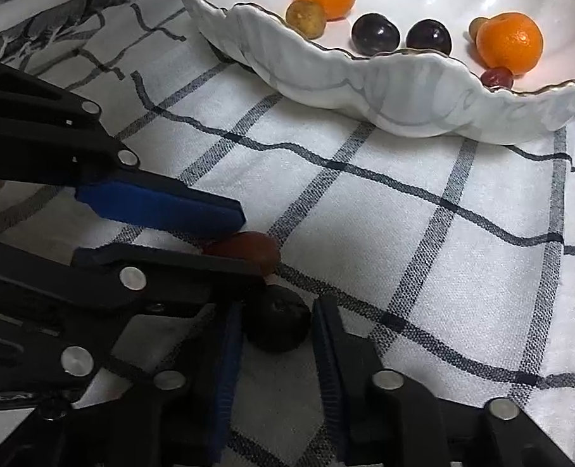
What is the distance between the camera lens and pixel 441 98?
121mm

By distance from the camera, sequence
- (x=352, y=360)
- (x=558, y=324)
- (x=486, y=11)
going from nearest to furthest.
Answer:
(x=352, y=360) < (x=558, y=324) < (x=486, y=11)

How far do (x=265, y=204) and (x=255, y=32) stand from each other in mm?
69

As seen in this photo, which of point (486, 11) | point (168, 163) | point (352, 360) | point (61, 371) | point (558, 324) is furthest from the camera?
point (486, 11)

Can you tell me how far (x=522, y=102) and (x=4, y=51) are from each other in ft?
1.263

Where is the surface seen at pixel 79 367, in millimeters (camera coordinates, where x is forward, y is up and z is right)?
(70, -29, -43)

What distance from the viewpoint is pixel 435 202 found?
161 millimetres

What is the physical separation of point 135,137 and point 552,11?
305 mm

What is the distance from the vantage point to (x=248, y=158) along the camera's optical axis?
176 millimetres

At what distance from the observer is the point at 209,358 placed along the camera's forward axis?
3.53 inches

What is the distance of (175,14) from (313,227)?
0.245m

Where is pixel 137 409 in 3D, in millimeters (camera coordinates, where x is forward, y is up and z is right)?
(70, -36, -30)

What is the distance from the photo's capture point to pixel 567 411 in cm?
10.3

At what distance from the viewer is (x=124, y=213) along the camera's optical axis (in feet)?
0.393

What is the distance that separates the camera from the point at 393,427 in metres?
0.070

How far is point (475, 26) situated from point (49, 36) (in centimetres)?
35.0

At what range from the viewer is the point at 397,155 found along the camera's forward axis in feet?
0.584

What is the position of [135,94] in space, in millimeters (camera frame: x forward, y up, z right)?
(208, 81, -90)

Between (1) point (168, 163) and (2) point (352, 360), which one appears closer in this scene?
(2) point (352, 360)

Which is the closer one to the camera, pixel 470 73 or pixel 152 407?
pixel 152 407

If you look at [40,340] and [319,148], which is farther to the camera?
[319,148]

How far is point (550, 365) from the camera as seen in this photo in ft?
0.372
